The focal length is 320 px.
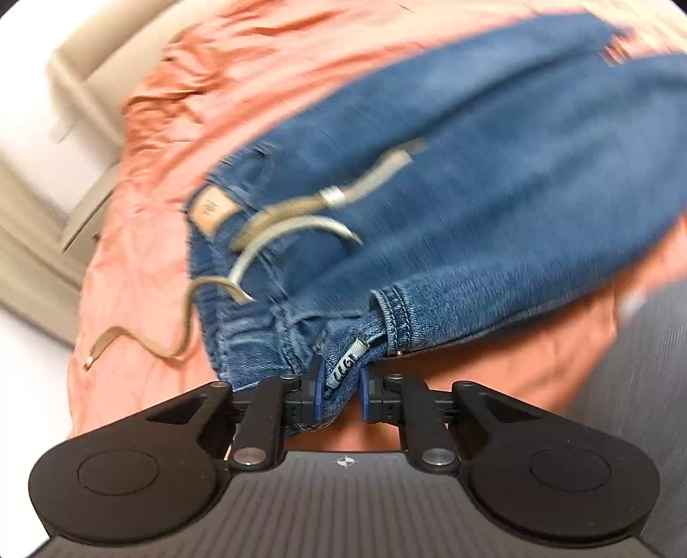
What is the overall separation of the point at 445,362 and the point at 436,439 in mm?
104

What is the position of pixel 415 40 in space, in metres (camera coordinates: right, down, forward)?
(0.121, -0.413, 0.406)

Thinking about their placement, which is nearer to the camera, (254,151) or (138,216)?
(254,151)

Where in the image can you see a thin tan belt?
[275, 232]

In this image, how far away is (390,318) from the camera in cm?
13.8

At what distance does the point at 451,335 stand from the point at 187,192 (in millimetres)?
388

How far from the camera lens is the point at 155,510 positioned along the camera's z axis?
3.8 centimetres

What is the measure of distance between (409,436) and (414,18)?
0.745 metres

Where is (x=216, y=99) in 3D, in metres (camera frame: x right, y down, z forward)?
(-0.273, -0.405, 0.562)

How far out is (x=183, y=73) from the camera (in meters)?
0.683

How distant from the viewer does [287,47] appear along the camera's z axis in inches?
23.08

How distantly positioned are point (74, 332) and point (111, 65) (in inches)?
39.79

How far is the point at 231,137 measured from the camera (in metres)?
0.417

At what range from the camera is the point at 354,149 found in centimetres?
25.8

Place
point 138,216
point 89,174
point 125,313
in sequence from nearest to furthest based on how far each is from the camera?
point 125,313
point 138,216
point 89,174

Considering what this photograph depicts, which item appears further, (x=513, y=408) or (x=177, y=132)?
(x=177, y=132)

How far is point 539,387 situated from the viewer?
0.142 meters

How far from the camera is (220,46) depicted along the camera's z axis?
2.109 feet
